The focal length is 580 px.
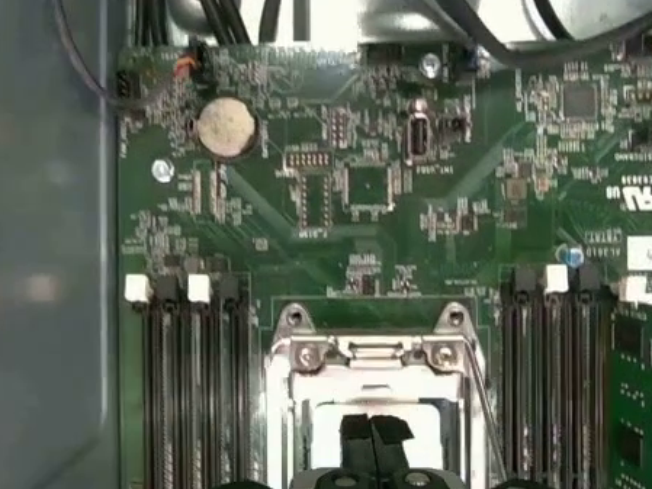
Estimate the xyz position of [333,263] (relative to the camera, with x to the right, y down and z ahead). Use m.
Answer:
(0.003, 0.006, 0.202)

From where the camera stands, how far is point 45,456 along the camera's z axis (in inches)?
6.46

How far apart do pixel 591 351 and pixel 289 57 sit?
0.477ft

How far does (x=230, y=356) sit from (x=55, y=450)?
2.35 inches

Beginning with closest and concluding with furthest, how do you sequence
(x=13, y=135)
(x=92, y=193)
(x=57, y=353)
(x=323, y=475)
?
1. (x=323, y=475)
2. (x=13, y=135)
3. (x=57, y=353)
4. (x=92, y=193)

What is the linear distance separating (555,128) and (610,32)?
0.118 feet

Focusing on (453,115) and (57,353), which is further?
(453,115)

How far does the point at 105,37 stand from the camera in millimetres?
197

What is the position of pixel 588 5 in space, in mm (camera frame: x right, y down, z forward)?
(98, -89, 208)

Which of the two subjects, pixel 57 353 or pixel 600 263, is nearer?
pixel 57 353

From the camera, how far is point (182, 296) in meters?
0.197

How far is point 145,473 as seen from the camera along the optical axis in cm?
20.6

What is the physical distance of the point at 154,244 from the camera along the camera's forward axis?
20.5cm

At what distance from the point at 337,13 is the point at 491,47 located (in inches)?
2.63

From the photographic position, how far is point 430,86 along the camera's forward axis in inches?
7.83

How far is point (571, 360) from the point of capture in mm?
196

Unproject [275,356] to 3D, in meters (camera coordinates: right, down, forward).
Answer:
(-0.017, 0.038, 0.201)

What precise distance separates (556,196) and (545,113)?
0.096ft

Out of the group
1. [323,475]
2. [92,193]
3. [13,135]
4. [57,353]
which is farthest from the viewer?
[92,193]

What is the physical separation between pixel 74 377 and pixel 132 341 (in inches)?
1.06

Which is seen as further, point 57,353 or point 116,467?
point 116,467

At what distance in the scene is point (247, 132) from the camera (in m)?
0.196

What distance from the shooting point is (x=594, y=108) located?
0.645ft
